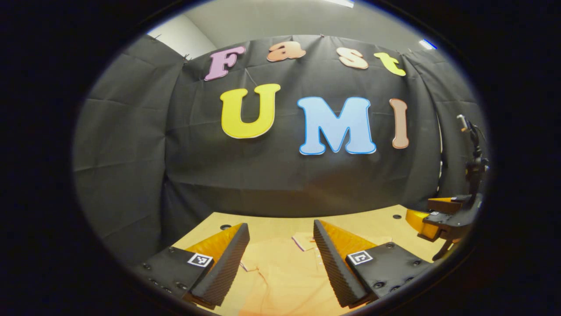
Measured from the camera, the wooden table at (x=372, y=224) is 0.515 m away.
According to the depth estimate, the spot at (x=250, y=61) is 0.727 m from the camera.
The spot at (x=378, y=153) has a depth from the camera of 0.656 m.
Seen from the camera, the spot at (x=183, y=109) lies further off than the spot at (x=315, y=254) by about 0.392 m.
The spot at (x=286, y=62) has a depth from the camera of 0.705 m.
